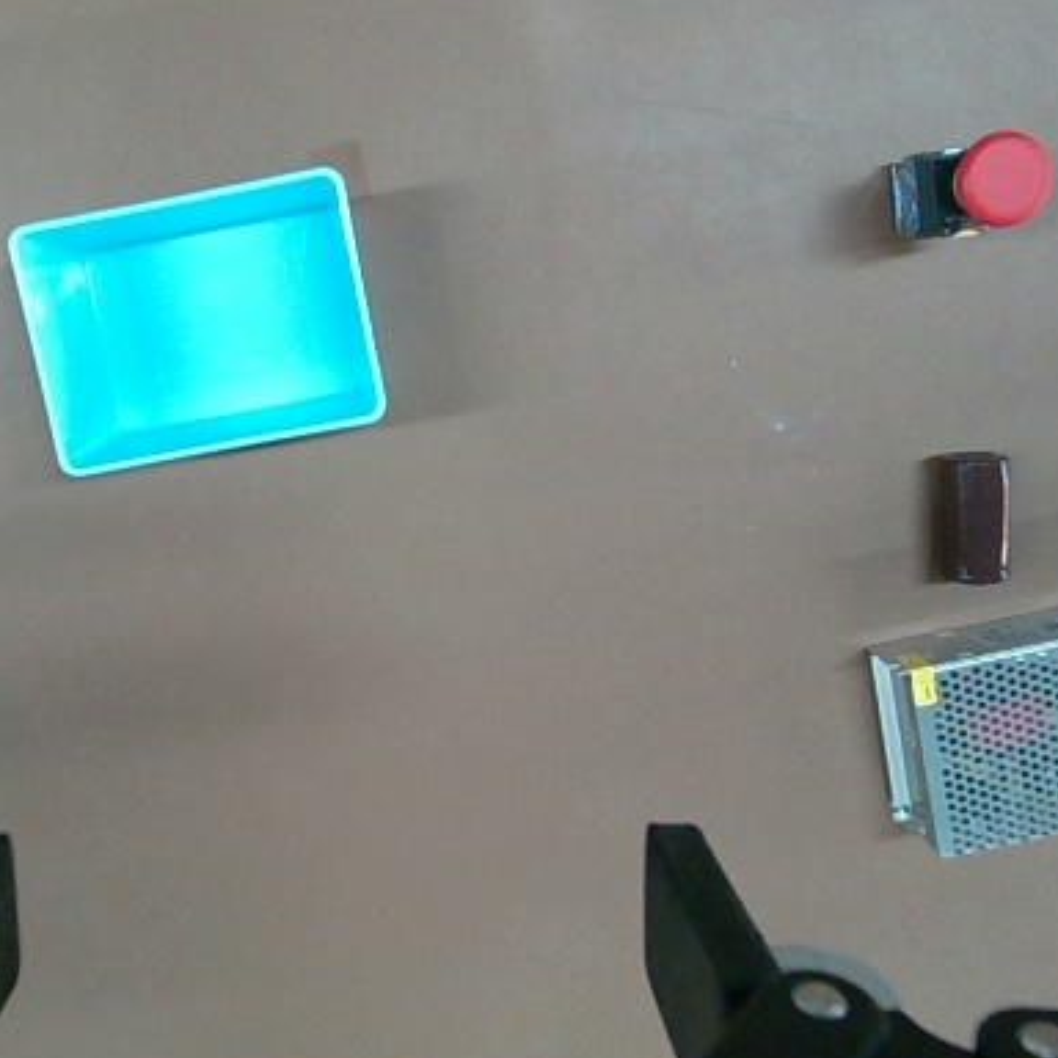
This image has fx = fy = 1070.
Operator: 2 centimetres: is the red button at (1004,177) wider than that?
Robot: yes
